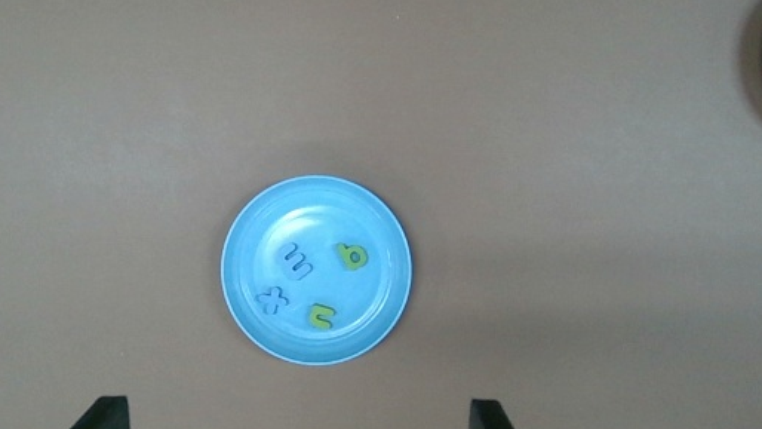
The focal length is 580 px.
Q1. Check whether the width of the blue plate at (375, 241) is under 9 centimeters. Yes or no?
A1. No.

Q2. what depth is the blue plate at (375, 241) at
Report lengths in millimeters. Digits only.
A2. 620

